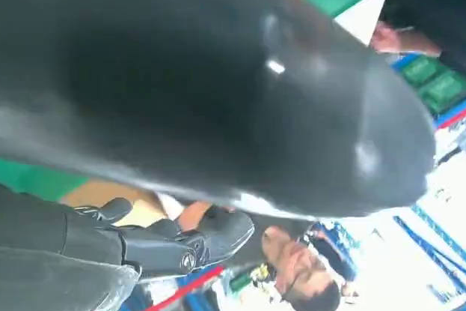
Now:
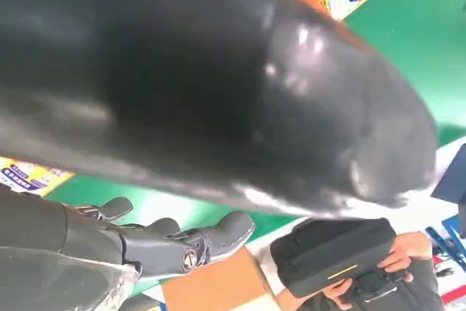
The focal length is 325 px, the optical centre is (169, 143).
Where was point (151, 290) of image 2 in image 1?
hidden
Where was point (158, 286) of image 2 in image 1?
hidden
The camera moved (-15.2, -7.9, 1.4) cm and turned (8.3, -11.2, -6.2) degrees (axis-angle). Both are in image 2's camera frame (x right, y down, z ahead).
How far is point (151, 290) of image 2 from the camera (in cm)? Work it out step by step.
Match in image 1: hidden, so can't triangulate
Depth ≈ 74.4 cm
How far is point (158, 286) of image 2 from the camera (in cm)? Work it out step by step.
Match in image 1: hidden, so can't triangulate
Depth ≈ 73.7 cm
